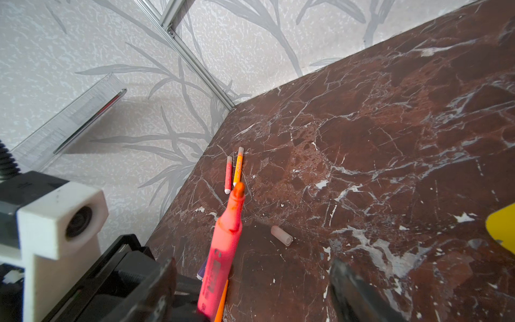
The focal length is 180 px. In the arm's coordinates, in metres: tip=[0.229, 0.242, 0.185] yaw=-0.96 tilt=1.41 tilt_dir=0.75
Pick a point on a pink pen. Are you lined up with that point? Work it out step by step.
Pink pen: pixel (228, 227)
Spot straight below the gripper: below the picture
Offset right in the picture ~ -0.002 m
Offset up in the picture ~ 0.013 m
Picture right, in the arm's axes = (cos(yaw), sin(yaw)) = (cos(-0.96), sin(-0.96)) = (0.574, -0.819)
Picture up, in the arm's axes = (-sin(yaw), cos(yaw)) = (0.819, 0.574)
Move = offset right * picture right + offset up * picture up = -0.002 * (0.574, -0.819) + 0.013 * (0.819, 0.574) = (0.009, 0.009) m
Target = tip + move = (0.229, 0.242) + (0.009, 0.009) = (0.238, 0.251) m
Length of the move = sqrt(0.009**2 + 0.009**2) = 0.013 m
Lined up (within 0.02 m)? 0.013 < 0.02, so yes
